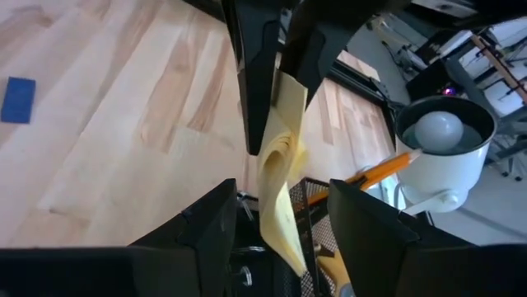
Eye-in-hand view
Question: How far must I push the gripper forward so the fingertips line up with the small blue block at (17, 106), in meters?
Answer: 0.156

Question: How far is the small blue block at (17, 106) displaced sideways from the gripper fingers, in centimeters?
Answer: 24.6 to the left

